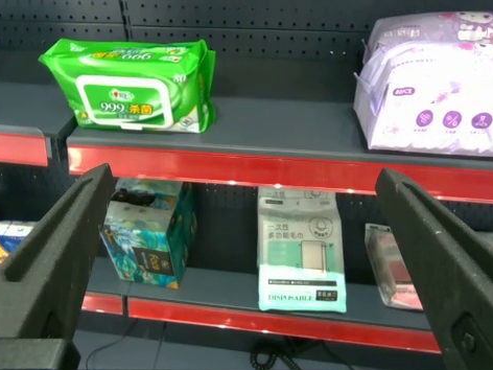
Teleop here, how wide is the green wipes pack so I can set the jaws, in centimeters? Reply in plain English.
10.8 centimetres
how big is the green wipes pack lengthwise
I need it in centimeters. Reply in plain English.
About 18.6 centimetres, I think.
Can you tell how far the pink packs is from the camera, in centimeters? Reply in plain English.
36.5 centimetres from the camera.
